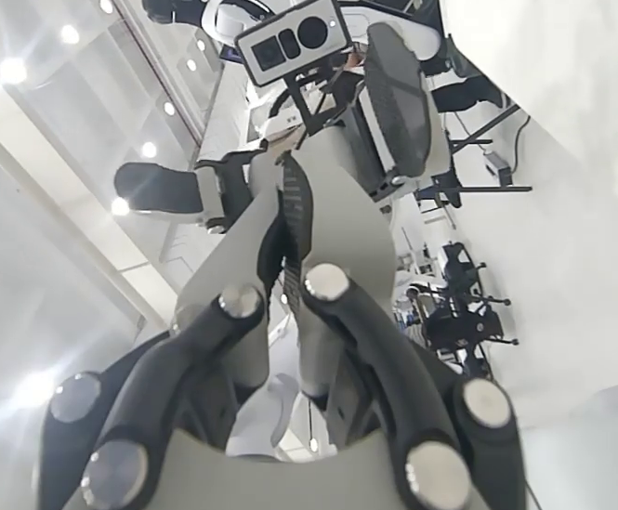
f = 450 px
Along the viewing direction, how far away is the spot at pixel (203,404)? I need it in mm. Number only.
83
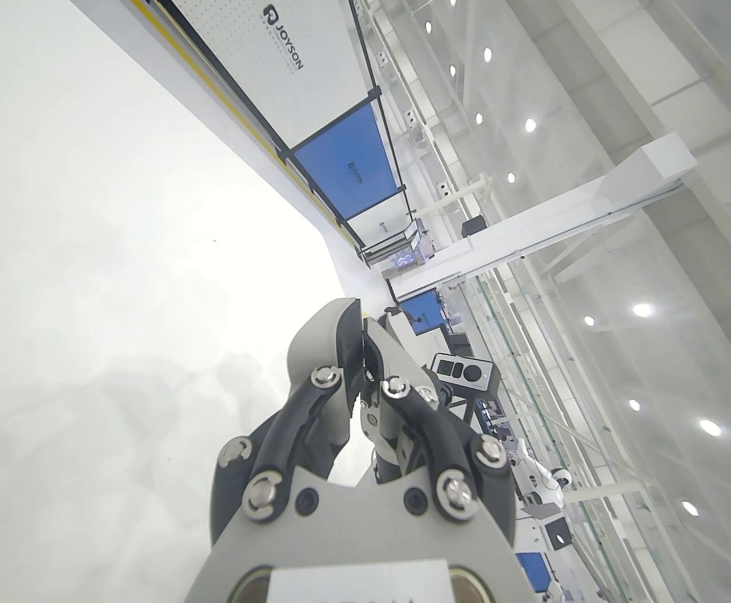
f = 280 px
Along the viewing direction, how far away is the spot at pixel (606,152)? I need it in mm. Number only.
2524
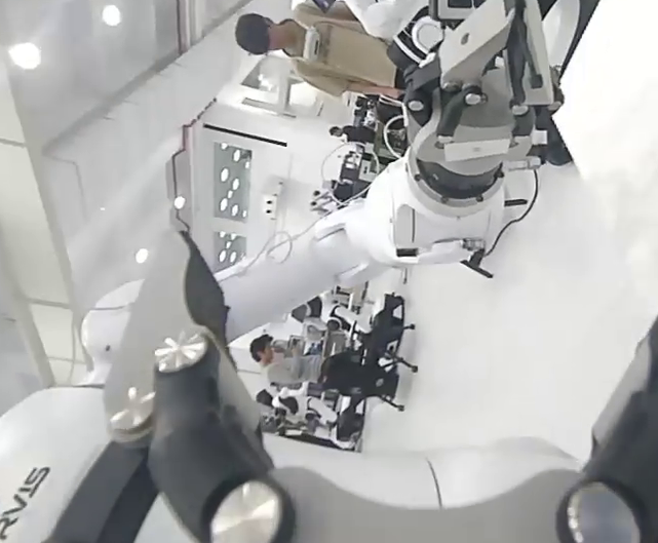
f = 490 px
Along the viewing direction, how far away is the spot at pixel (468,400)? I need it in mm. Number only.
2634
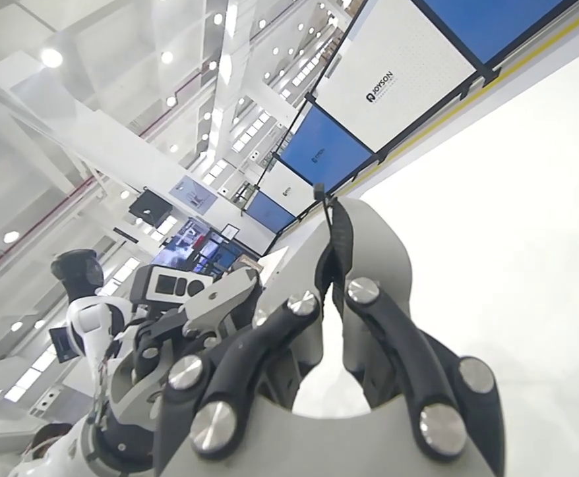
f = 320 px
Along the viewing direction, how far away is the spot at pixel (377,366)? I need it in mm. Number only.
81
